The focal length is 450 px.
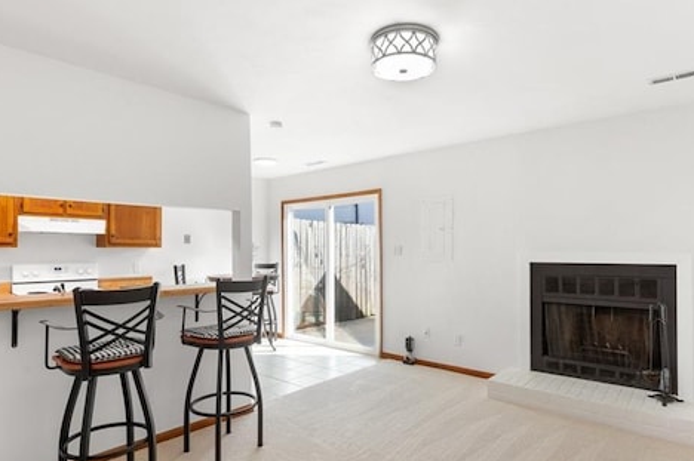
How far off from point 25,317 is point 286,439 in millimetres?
1801

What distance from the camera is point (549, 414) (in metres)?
3.57

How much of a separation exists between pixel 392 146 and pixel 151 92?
99.9 inches

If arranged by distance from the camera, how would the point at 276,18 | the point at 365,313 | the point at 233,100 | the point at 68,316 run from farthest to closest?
the point at 365,313 → the point at 233,100 → the point at 68,316 → the point at 276,18

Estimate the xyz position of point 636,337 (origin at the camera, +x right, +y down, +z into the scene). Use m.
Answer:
(2.45, 0.91, 3.76)

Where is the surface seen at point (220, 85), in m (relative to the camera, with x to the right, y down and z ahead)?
(-0.86, -0.98, 3.12)

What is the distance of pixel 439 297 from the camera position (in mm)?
5000

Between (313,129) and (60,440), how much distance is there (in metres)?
3.05

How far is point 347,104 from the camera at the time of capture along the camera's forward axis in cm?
356

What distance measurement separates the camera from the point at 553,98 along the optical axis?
3434 mm

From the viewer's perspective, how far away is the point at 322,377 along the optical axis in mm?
4670

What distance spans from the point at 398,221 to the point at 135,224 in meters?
3.13

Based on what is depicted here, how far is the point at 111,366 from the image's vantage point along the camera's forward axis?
2.30m

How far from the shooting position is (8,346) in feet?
8.19

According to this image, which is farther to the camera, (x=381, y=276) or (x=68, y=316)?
(x=381, y=276)

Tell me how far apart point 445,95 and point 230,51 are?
158 cm

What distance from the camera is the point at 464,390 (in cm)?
417

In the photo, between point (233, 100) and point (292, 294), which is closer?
point (233, 100)

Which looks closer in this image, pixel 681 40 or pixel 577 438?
pixel 681 40

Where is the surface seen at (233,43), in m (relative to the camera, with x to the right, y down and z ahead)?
(-0.62, -1.01, 2.51)

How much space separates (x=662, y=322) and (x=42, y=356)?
439cm

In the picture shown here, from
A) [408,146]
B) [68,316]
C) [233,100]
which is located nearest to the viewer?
[68,316]

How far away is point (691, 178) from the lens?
3516 mm
